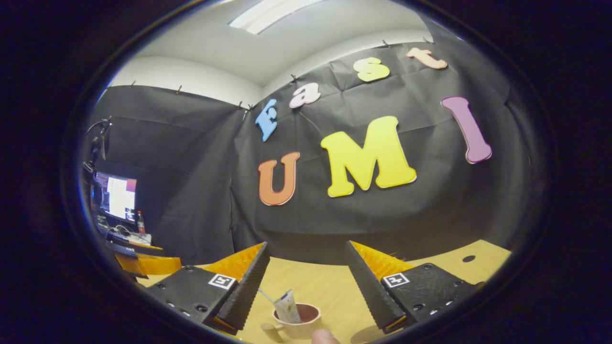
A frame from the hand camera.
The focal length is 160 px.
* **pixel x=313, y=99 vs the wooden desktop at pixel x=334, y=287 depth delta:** 45.5cm
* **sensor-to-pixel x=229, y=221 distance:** 95.2cm
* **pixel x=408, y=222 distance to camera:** 39.9cm
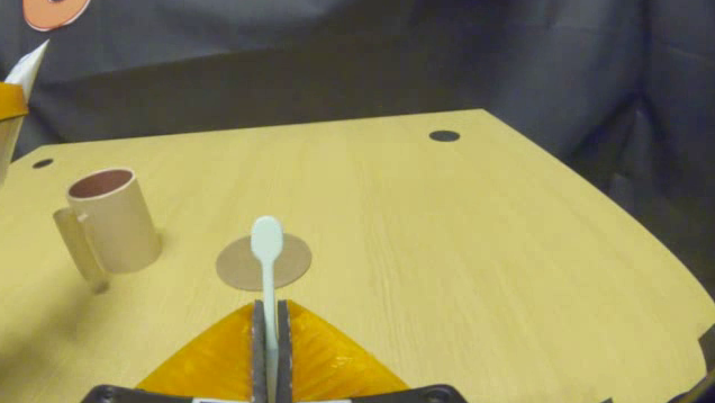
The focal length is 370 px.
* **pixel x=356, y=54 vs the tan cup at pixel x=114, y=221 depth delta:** 35.0cm
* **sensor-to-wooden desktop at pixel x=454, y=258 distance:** 32.1cm
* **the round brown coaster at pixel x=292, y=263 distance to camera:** 32.2cm
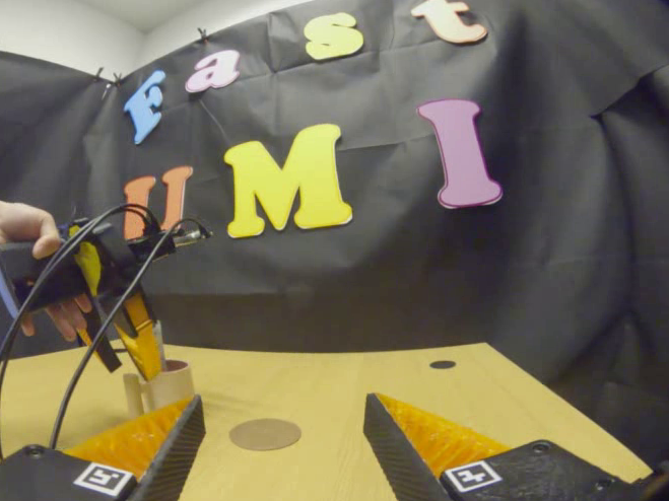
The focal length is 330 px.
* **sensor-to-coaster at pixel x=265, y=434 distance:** 35.0cm
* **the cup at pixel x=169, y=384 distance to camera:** 34.5cm
